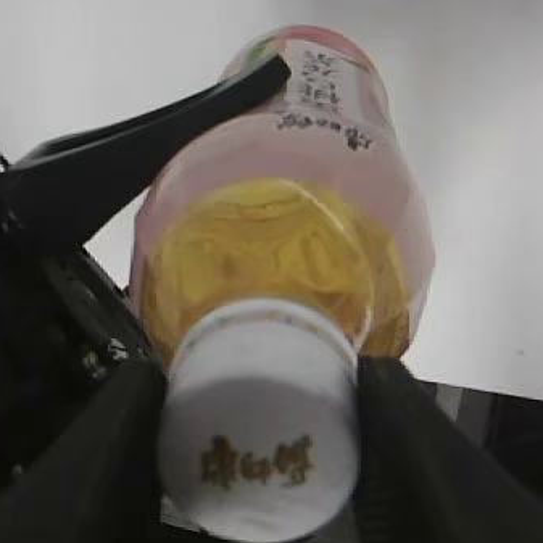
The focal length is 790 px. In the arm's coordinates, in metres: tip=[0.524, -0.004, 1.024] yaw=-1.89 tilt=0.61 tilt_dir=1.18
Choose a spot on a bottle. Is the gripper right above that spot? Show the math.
Bottle: at (290, 242)
Going straight down, the gripper lands at: (262, 417)
Offset right in the image ≈ -0.007 m (as if seen from straight overhead; perspective puts the point's pixel right of the landing spot)
Offset up in the image ≈ 0.021 m
Image right, in the arm's axes = (cos(yaw), sin(yaw)) = (cos(-1.89), sin(-1.89)) = (-0.314, -0.949)
Image up, in the arm's axes = (-sin(yaw), cos(yaw)) = (0.949, -0.314)
Move = offset right * image right + offset up * image up = -0.007 * (-0.314, -0.949) + 0.021 * (0.949, -0.314) = (0.022, 0.000) m
Target = tip + move = (0.524, -0.004) + (0.022, 0.000) = (0.546, -0.004) m
Length of the move = sqrt(0.022^2 + 0.000^2) = 0.022 m
Lined up (within 0.02 m)? 0.022 >= 0.02, so no
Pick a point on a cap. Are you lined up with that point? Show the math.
Cap: at (260, 434)
Going straight down, the gripper lands at: (262, 417)
Offset right in the image ≈ 0.008 m
Offset up in the image ≈ 0.008 m (as if seen from straight overhead; perspective puts the point's pixel below the landing spot)
Image right, in the arm's axes = (cos(yaw), sin(yaw)) = (cos(-1.89), sin(-1.89)) = (-0.314, -0.949)
Image up, in the arm's axes = (-sin(yaw), cos(yaw)) = (0.949, -0.314)
Move = offset right * image right + offset up * image up = 0.008 * (-0.314, -0.949) + 0.008 * (0.949, -0.314) = (0.005, -0.010) m
Target = tip + move = (0.524, -0.004) + (0.005, -0.010) = (0.529, -0.014) m
Length of the move = sqrt(0.005^2 + (-0.010)^2) = 0.011 m
Lined up (within 0.02 m)? 0.011 < 0.02, so yes
